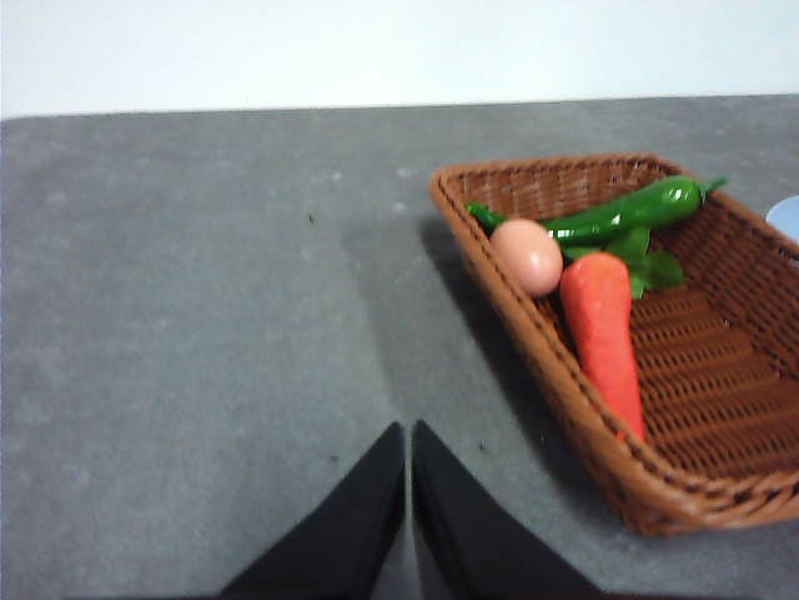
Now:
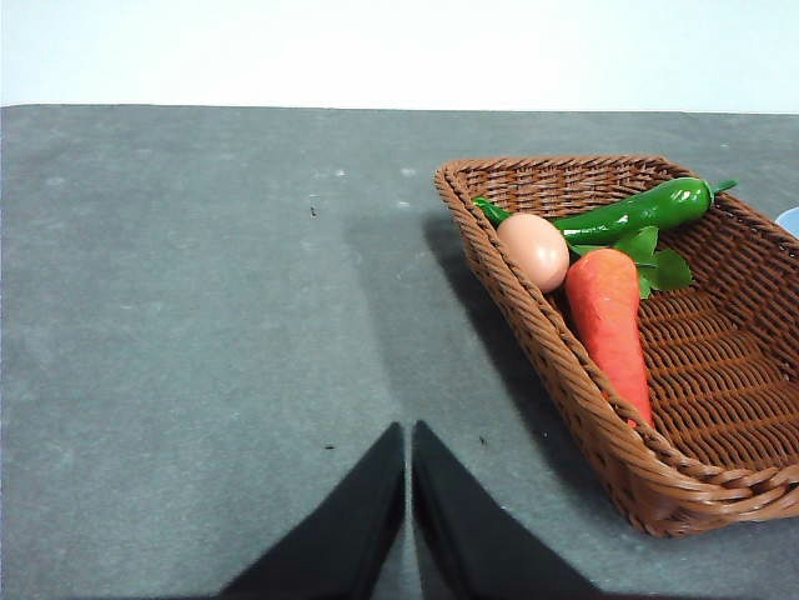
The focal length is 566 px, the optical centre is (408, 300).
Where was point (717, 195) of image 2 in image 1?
[708, 193]
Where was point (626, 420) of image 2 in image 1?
[615, 432]
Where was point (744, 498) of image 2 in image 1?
[728, 506]
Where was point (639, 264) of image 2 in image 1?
[632, 265]
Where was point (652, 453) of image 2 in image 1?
[639, 465]
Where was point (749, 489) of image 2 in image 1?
[733, 498]
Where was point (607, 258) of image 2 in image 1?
[599, 263]
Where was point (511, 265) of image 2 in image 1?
[504, 276]
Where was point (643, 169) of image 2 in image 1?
[636, 166]
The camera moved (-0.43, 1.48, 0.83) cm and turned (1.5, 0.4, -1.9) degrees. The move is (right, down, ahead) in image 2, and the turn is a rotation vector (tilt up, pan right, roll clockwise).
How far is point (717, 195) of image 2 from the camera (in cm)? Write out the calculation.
Match in image 1: (708, 193)
Lens distortion: small
With the camera's turn undone = (708, 193) rotated by (-1.5, -0.4, 1.9) degrees = (705, 218)
Disparity in y = 218 - 195 = 23 px
Pixels from centre = 218 - 300 = -82 px
Depth = (focal length * move down - pixels from centre * move ahead) / disparity = (566 * 1.48 - (-82) * 0.83) / 23 = (837.68 - (-68.06)) / 23 = 905.74 / 23 = 39.4 cm
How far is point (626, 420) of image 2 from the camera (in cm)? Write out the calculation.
Match in image 1: (615, 432)
Lens distortion: small
With the camera's turn undone = (615, 432) rotated by (-1.5, -0.4, 1.9) degrees = (607, 454)
Disparity in y = 454 - 420 = 34 px
Pixels from centre = 454 - 300 = 154 px
Depth = (focal length * move down - pixels from centre * move ahead) / disparity = (566 * 1.48 - 154 * 0.83) / 34 = (837.68 - 127.82) / 34 = 709.86 / 34 = 20.9 cm
